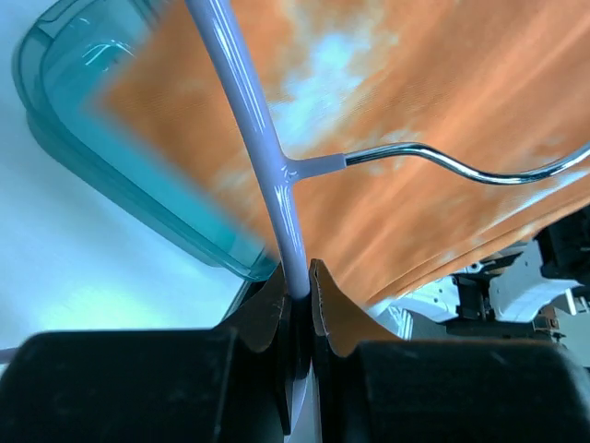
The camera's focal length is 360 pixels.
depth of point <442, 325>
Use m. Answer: 0.581 meters.
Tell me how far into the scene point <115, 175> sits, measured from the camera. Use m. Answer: 0.350 meters.
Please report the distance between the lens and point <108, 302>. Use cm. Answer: 37.9 centimeters.
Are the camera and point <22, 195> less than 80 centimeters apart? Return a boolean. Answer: True
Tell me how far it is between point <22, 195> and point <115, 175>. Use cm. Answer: 8.5 centimeters.
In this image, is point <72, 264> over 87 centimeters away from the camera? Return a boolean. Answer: False
